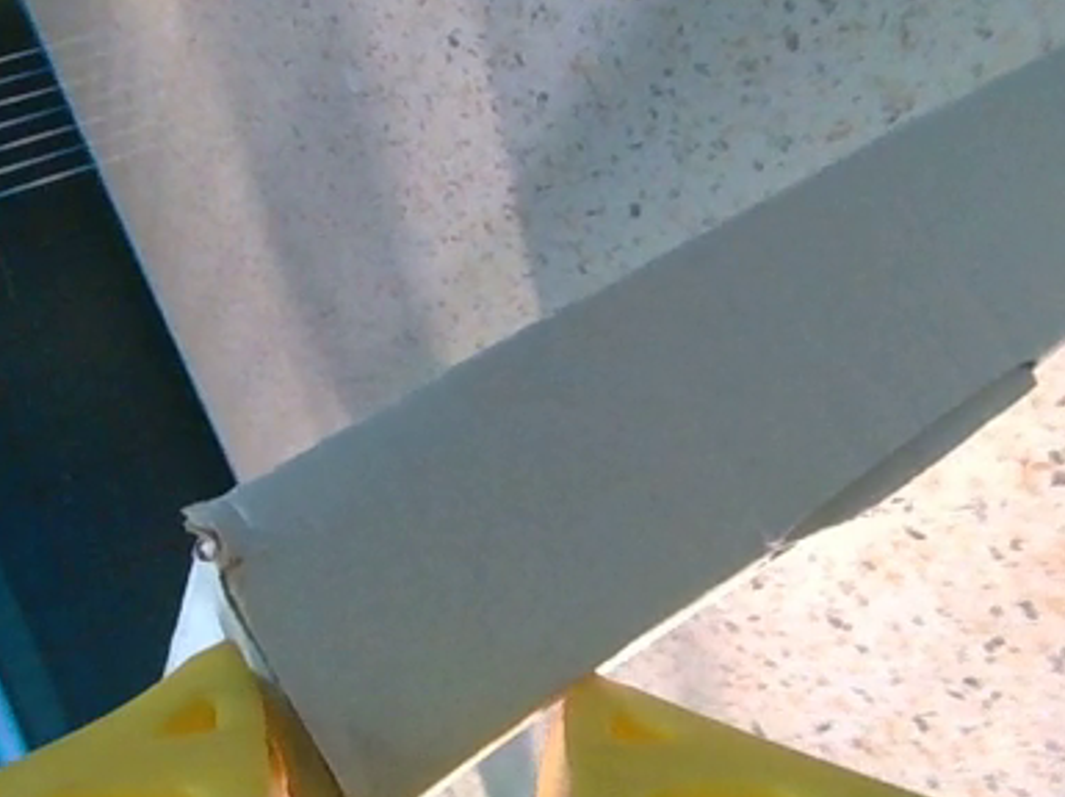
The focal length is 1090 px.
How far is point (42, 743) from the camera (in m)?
0.733
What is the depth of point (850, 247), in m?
0.106
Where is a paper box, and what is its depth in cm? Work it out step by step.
Pixel: (471, 546)
Edge pixels: (645, 265), (790, 536)
Span in pixels = sqrt((790 - 645)^2 + (536 - 265)^2) = 307 px
Real span: about 2.7 cm
Distance from the camera = focal length * real span / span in pixels = 1090 * 2.7 / 307 = 9.6 cm
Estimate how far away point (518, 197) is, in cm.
28.2
